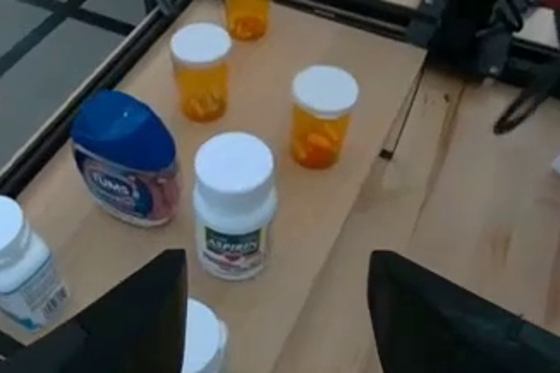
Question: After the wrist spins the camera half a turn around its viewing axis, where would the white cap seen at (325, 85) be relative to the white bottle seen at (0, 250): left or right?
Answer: left

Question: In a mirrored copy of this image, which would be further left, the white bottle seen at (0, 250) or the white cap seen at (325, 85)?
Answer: the white cap

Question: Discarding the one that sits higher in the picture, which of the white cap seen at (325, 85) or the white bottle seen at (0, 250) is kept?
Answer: the white bottle

